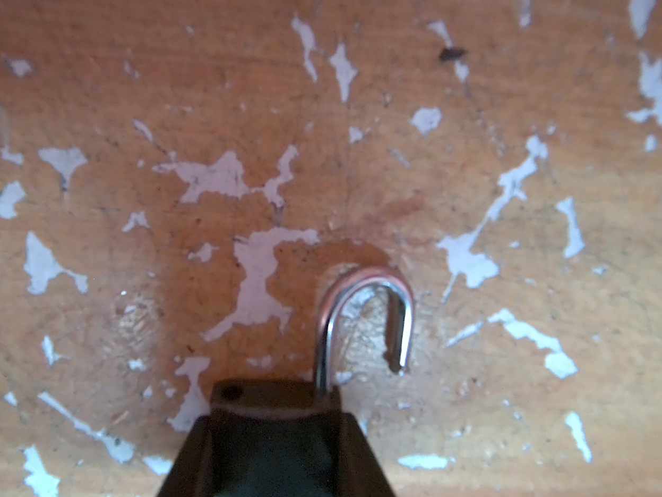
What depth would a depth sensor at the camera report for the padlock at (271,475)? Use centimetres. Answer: About 8.6 centimeters
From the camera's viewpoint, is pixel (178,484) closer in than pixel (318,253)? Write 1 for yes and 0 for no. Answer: 1
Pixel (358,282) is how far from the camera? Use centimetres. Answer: About 9.0 centimeters
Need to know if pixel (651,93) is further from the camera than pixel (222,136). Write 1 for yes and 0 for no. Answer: 1
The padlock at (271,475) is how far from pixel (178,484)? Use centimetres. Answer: About 2.5 centimeters
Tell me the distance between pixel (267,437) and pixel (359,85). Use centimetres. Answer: About 7.8 centimeters
